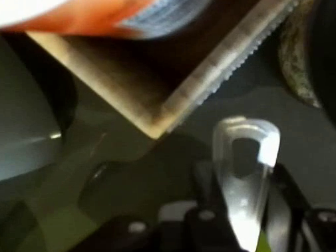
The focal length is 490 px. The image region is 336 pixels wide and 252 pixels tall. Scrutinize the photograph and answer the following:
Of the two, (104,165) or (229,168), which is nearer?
(229,168)

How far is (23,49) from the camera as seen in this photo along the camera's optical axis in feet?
0.890

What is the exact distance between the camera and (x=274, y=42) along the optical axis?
24.6cm

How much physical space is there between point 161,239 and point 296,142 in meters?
0.146

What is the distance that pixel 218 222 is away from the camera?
0.124 m

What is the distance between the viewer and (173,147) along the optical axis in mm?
265

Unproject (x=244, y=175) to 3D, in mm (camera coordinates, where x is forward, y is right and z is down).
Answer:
(163, 25, 17)

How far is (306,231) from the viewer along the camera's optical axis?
5.03 inches

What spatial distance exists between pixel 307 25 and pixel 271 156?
0.061m

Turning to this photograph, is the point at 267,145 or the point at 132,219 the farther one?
the point at 267,145

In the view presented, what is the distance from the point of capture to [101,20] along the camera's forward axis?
0.105 metres

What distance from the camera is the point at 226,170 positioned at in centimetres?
16.2

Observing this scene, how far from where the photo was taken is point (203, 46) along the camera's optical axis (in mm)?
246

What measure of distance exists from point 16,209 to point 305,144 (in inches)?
6.75

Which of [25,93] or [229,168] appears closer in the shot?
[229,168]

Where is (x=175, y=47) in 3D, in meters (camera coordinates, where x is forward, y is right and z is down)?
(0.248, 0.004, -0.039)

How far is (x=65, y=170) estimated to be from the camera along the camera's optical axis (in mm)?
280

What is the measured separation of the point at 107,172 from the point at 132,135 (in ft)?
0.086

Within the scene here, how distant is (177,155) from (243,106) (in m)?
0.044

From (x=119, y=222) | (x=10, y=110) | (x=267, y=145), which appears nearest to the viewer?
(x=119, y=222)

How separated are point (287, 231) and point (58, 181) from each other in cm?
17.0

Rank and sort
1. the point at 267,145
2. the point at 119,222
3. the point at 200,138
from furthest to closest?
the point at 200,138 > the point at 267,145 > the point at 119,222

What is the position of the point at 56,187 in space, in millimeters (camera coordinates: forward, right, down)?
(283, -66, 36)
